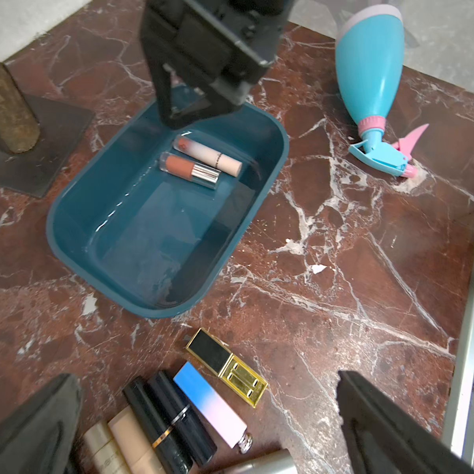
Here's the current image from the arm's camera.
[request] How much do the fingers need to go left or right to get in line with the blue spray bottle near (369, 50) (inches)? Answer in a sentence.
[reply] The arm's lateral step to align the jaws with the blue spray bottle near (369, 50) is 8.5 in right.
[request] How far does the hand need to go straight ahead to be even with the lipstick near (172, 453) (inches)? Answer in a sentence.
[reply] Ignoring sideways offset, the lipstick near (172, 453) is ahead of the fingertips along the approach axis by 2.2 in.
[request] Forward distance along the gripper's pointing direction, fingertips to the blue spray bottle near (369, 50) (inches)? Answer in a sentence.
[reply] In the pointing direction, the distance still to close between the jaws and the blue spray bottle near (369, 50) is 13.8 in.
[request] For the next grasp on the lipstick near (172, 453), shift left or shift right? Answer in a sentence.
[reply] For alignment with the lipstick near (172, 453), the direction of travel is left.
[request] For alignment with the lipstick near (172, 453), how much vertical motion in the tool frame does the gripper need (inches)? Answer in a sentence.
[reply] In the wrist camera image, the vertical offset of the lipstick near (172, 453) from the gripper's pointing line is 6.2 in down.
[request] Teleop check: in the wrist view, should I jog up or down to line up with the blue spray bottle near (369, 50), and how far (inches)? Answer in a sentence.
[reply] According to the wrist camera, the blue spray bottle near (369, 50) sits relative to the claw's center line at 5.3 in up.
